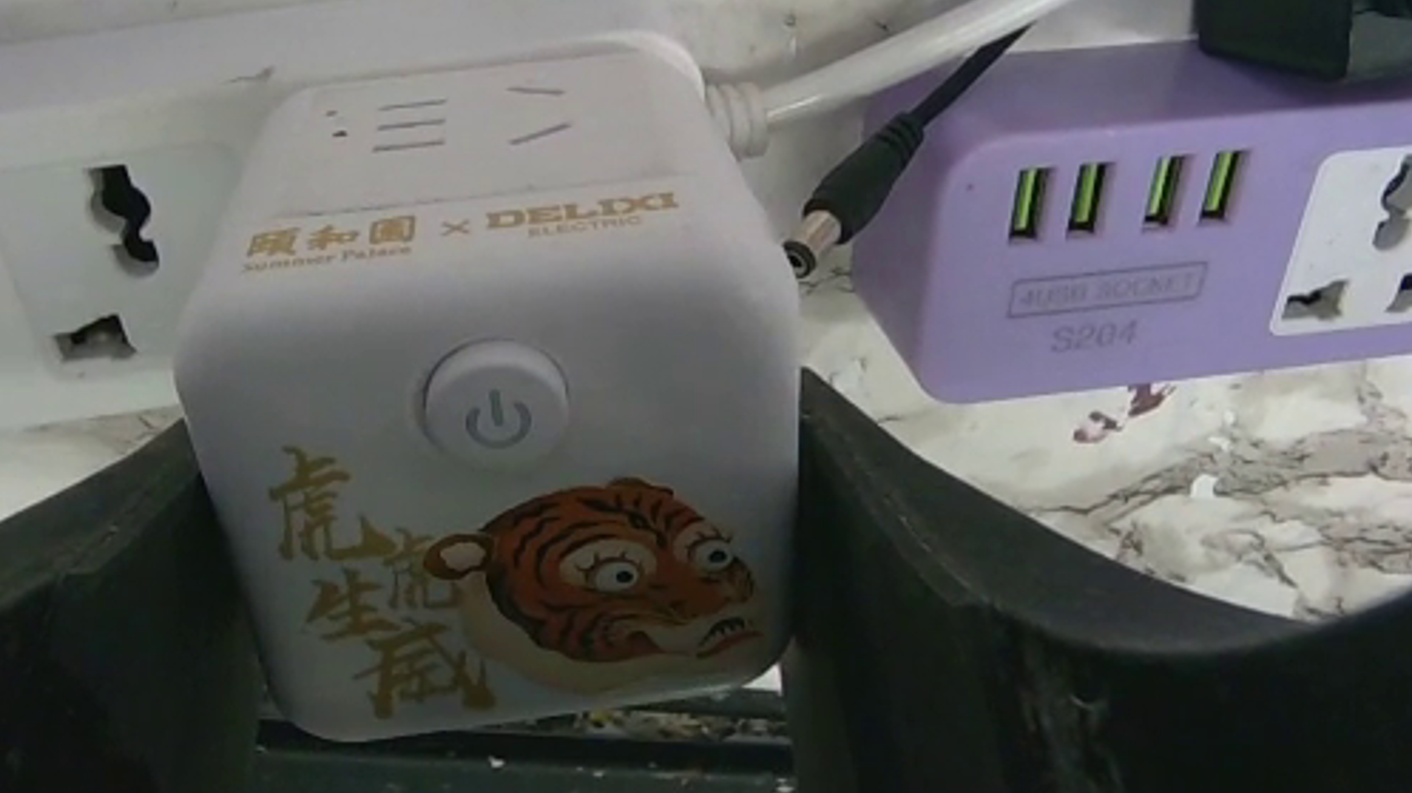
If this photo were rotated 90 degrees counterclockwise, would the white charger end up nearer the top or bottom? bottom
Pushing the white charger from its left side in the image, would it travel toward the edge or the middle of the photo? the middle
